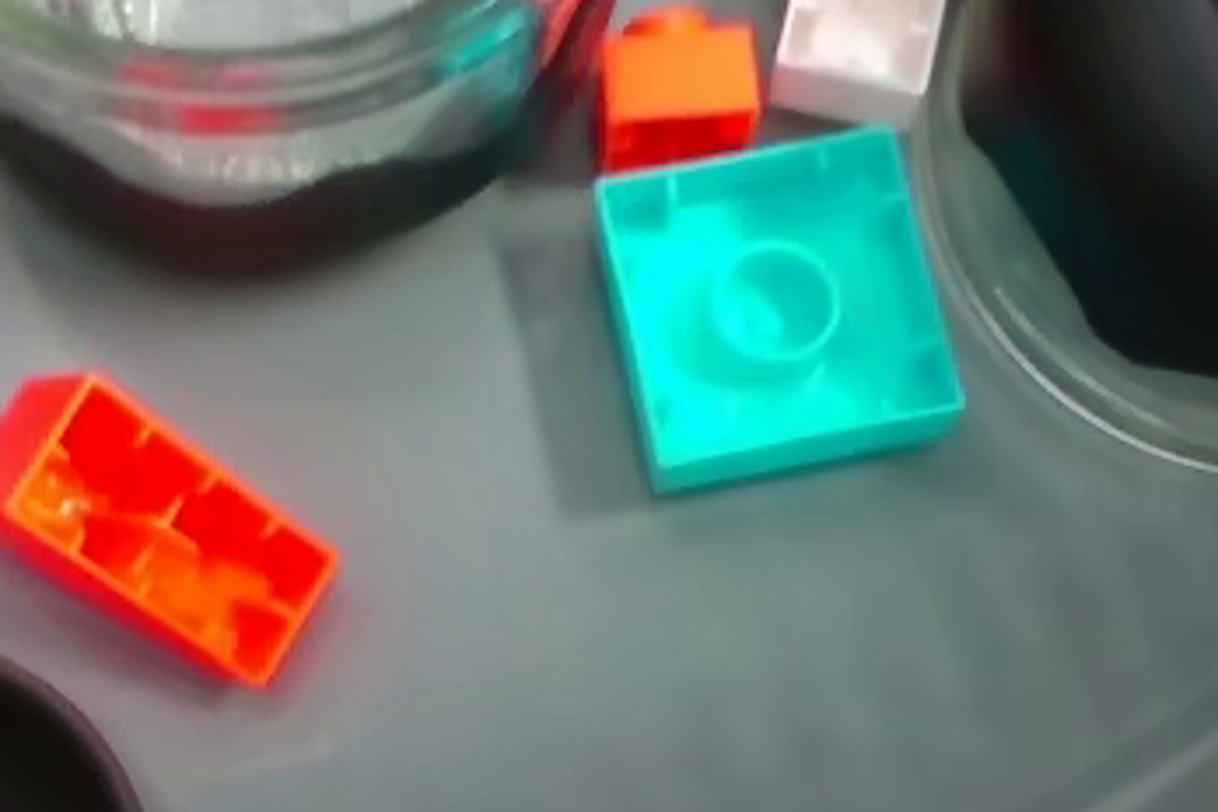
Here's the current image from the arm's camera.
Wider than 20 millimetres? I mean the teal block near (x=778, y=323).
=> yep
